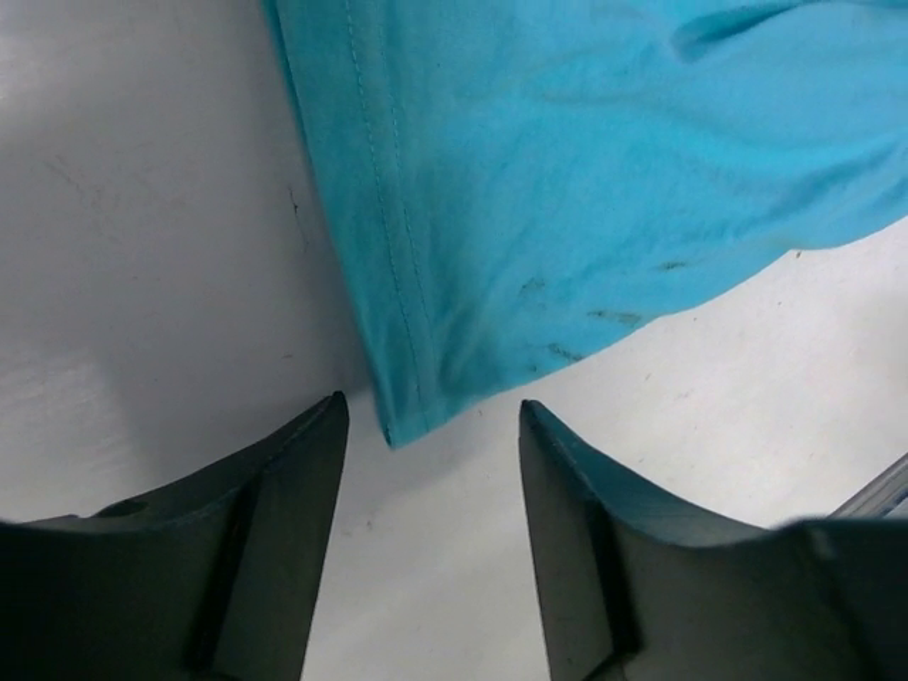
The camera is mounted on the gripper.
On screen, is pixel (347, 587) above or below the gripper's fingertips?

below

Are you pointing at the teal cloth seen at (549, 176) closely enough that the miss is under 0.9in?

no

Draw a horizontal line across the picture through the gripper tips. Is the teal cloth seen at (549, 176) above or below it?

above

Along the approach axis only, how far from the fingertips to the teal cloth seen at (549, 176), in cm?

4.6

